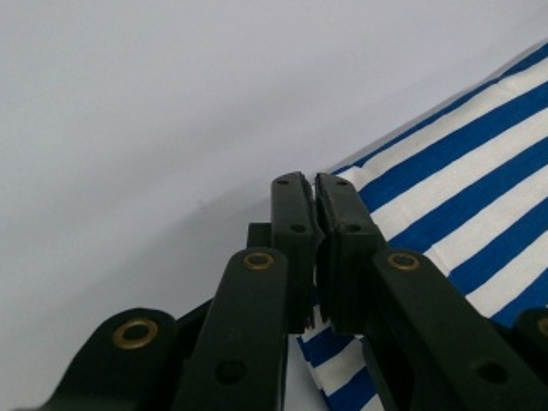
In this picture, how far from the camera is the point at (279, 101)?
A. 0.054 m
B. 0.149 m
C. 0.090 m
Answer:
B.
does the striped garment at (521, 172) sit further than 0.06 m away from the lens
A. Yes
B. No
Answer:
A.
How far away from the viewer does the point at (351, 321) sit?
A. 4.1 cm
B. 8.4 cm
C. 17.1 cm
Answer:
B.
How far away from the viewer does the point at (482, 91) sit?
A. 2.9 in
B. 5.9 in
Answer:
B.
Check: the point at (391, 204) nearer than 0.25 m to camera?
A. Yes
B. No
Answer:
A.
